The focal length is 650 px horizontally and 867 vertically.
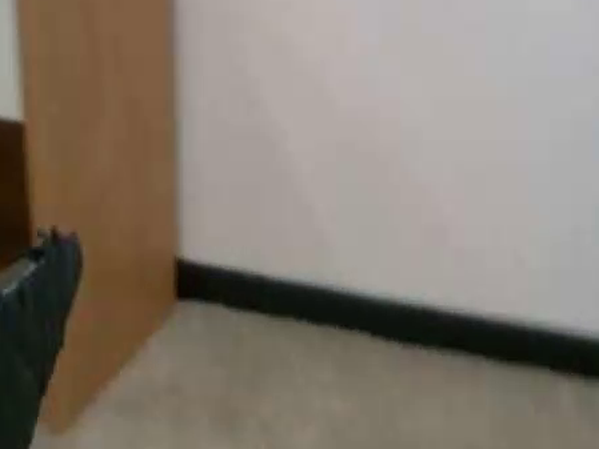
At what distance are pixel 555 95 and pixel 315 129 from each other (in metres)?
0.315

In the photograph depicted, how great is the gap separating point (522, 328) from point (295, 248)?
1.094 ft

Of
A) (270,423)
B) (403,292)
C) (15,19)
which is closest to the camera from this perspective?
(15,19)

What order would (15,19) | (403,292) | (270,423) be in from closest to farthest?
(15,19) < (270,423) < (403,292)

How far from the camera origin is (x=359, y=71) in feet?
2.899

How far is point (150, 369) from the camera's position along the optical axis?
86.4 centimetres

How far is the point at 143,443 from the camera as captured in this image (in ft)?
2.421

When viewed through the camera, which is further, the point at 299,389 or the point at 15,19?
the point at 299,389

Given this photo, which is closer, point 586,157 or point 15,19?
point 15,19

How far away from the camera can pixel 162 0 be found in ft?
2.928

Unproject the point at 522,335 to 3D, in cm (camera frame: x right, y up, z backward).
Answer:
(31.0, -11.7, -90.7)

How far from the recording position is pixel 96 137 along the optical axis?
77.7cm

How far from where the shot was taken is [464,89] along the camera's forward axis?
2.796 feet

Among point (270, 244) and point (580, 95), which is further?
point (270, 244)

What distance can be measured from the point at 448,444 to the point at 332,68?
398mm

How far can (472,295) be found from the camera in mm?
915

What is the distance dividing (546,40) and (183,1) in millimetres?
485

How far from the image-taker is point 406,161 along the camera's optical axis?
2.940 feet

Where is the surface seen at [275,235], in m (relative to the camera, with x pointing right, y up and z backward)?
(-0.037, -0.013, -0.976)

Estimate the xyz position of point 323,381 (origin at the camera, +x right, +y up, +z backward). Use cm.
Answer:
(3.1, -15.8, -86.1)

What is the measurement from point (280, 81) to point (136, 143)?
20.8cm

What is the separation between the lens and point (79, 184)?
2.461 ft

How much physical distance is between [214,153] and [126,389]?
0.961 ft
